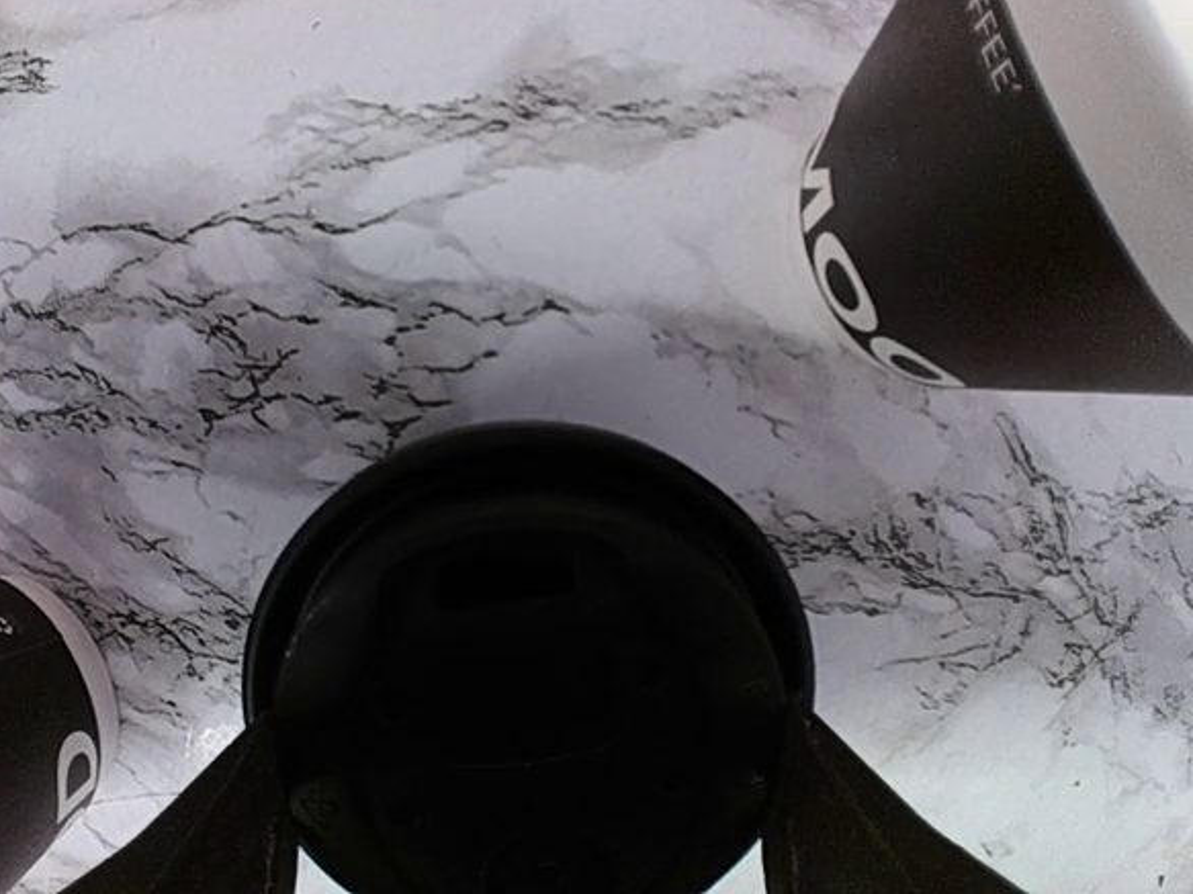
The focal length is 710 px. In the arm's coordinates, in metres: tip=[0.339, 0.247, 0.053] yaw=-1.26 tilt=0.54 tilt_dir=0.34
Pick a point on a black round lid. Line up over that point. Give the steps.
Black round lid: pixel (531, 647)
Going straight down, the gripper lands at: (528, 755)
Gap right in the image ≈ 0.001 m
Gap up in the image ≈ 0.019 m
Image right, in the arm's axes = (cos(yaw), sin(yaw)) = (cos(-1.26), sin(-1.26)) = (0.306, -0.952)
Image up, in the arm's axes = (-sin(yaw), cos(yaw)) = (0.952, 0.306)
Move = gap right * image right + gap up * image up = 0.001 * (0.306, -0.952) + 0.019 * (0.952, 0.306) = (0.018, 0.005) m
Target = tip + move = (0.339, 0.247) + (0.018, 0.005) = (0.357, 0.252) m
Distance to move = sqrt(0.018^2 + 0.005^2) = 0.019 m
Already lined up (within 0.02 m)? 0.019 < 0.02, so yes
